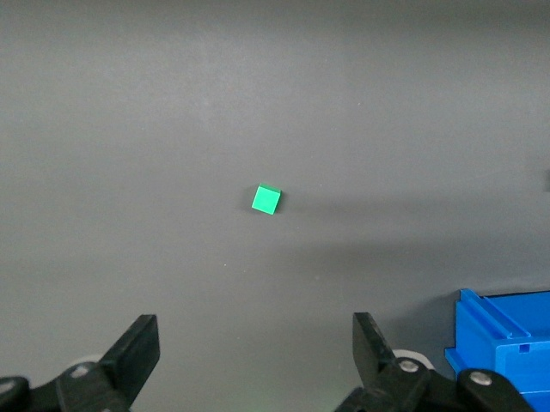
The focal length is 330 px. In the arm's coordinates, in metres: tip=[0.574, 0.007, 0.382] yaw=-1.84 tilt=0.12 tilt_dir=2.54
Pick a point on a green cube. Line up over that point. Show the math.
Green cube: pixel (266, 199)
Spot straight below the gripper: (280, 199)
Error right in the image ~ -0.021 m
Error up in the image ~ 0.007 m
Image right, in the arm's axes = (cos(yaw), sin(yaw)) = (cos(-1.84), sin(-1.84)) = (-0.266, -0.964)
Image up, in the arm's axes = (-sin(yaw), cos(yaw)) = (0.964, -0.266)
Move = error right * image right + error up * image up = -0.021 * (-0.266, -0.964) + 0.007 * (0.964, -0.266) = (0.012, 0.018) m
Goal = tip + move = (0.574, 0.007) + (0.012, 0.018) = (0.586, 0.025) m
Length of the move = sqrt(0.012**2 + 0.018**2) = 0.022 m
Lined up already (within 0.02 m)? 0.022 >= 0.02, so no
